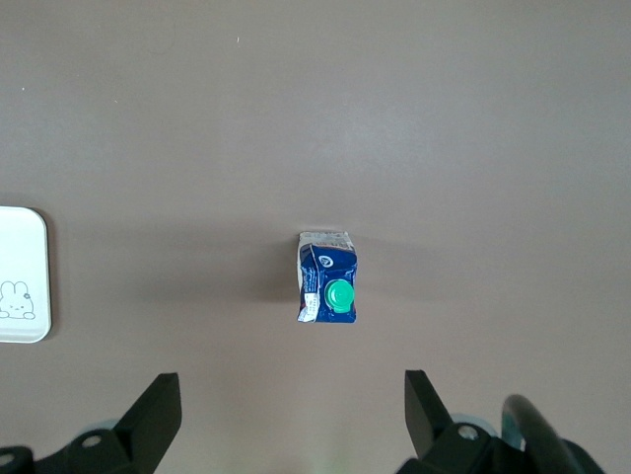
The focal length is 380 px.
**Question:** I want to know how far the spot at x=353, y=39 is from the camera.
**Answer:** about 0.561 meters

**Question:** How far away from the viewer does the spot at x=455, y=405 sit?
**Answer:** about 0.663 meters

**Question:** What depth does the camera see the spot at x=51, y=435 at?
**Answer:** about 0.655 meters

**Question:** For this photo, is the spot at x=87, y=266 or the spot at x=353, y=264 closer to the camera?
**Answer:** the spot at x=353, y=264

